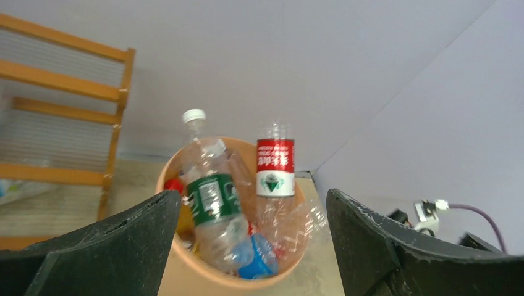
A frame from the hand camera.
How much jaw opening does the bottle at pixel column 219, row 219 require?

5.9 cm

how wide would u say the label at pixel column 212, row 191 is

6.1 cm

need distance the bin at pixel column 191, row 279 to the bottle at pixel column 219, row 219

8.7 cm

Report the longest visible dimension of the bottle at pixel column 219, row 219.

22.4 cm

